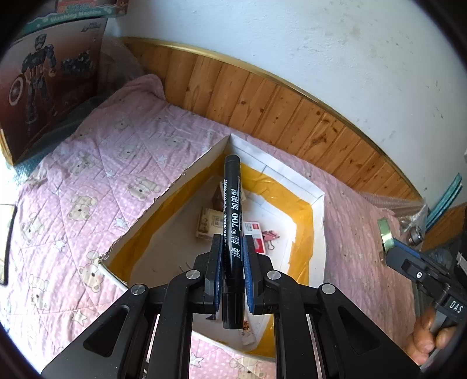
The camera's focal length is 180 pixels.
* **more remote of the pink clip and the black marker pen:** pink clip
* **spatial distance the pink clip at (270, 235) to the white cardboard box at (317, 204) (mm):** 113
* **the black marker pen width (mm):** 13
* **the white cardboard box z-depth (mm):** 328
